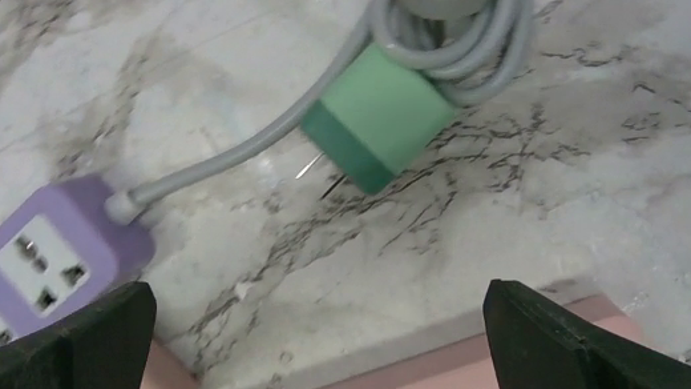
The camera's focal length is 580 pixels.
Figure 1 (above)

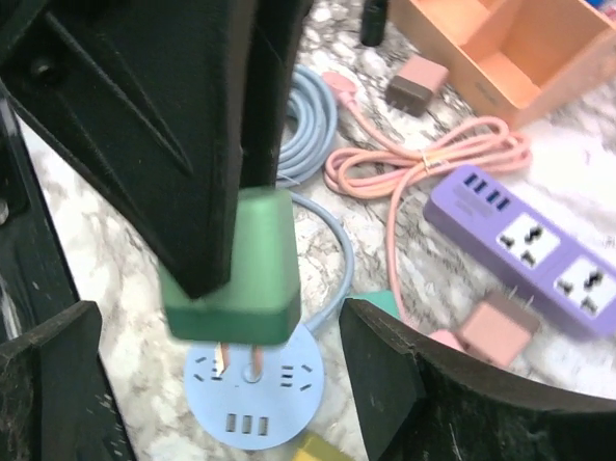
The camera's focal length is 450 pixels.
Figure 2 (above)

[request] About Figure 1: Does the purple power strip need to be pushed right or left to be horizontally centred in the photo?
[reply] Right.
